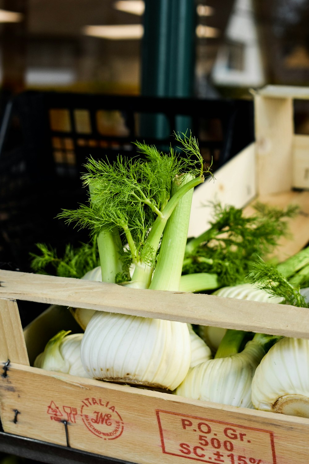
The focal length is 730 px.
**What depth does the camera see the white fennel bulb located at [136, 350] at?
A) 1668 mm B) 554 mm C) 961 mm D) 319 mm**
B

**length the white fennel bulb located at [136, 350] please
A) 84 mm B) 51 mm**
A

**depth of the vegetable stem located at [173, 242]
A) 2775 mm B) 1000 mm C) 1666 mm D) 601 mm**
D

